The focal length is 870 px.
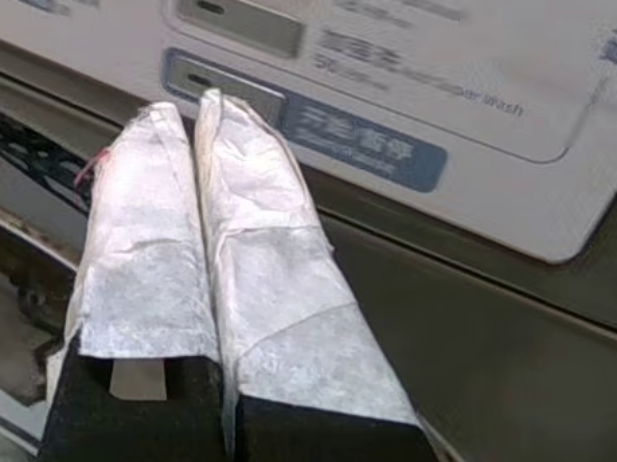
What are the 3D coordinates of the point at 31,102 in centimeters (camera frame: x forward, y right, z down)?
(22.9, -7.5, -3.5)

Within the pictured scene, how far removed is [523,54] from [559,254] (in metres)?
0.049

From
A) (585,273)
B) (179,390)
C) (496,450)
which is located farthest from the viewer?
(496,450)

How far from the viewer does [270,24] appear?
0.183 meters

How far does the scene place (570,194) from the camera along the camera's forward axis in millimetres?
187

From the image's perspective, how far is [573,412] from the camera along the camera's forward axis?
0.763ft

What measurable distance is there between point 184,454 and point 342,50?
0.394ft

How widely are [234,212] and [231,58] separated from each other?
9.6cm

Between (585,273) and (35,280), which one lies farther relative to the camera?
(35,280)

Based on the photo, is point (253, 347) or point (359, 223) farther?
point (359, 223)

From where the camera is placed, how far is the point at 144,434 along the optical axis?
0.255 ft

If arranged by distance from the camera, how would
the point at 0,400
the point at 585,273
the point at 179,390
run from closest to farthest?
the point at 179,390
the point at 585,273
the point at 0,400

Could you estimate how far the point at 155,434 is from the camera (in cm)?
7.8

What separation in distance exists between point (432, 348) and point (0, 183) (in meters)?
0.152

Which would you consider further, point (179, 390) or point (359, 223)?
point (359, 223)

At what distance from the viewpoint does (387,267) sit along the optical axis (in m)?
0.221

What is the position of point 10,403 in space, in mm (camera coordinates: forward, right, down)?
(399, -140, 83)

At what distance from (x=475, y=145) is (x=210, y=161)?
87 mm

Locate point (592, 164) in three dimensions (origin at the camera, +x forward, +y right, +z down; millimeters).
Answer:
(181, 54, -13)

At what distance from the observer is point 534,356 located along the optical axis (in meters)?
0.224

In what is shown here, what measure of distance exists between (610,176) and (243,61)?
0.251 feet

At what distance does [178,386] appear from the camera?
0.278 feet

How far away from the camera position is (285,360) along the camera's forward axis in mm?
87
